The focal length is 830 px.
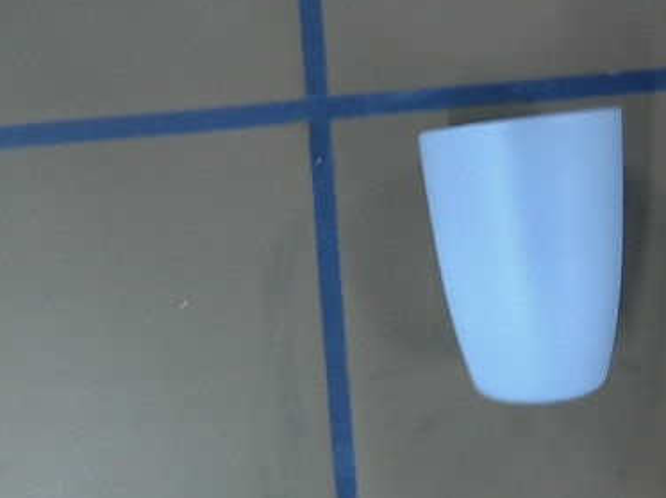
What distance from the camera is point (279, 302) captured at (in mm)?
371

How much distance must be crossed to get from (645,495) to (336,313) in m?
0.164

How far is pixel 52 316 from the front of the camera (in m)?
0.375

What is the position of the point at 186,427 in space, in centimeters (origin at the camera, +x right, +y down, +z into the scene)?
(-6.6, 8.1, 37.4)

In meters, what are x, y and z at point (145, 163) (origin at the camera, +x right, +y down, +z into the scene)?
(-0.082, -0.038, 0.372)

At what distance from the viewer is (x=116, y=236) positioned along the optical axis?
373mm

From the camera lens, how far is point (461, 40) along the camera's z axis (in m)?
0.365

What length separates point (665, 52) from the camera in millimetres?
361

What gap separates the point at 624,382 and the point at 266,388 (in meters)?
0.161

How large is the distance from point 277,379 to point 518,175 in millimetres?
147

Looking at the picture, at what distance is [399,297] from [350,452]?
2.91 inches

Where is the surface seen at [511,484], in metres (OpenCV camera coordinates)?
(0.081, 0.107, 0.370)

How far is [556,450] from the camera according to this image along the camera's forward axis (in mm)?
369

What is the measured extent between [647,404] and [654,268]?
0.062 meters

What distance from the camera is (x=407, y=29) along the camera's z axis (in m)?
0.366

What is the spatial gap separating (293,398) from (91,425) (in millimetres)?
92

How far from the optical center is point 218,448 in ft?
1.227

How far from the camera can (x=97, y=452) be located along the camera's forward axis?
37.6 centimetres
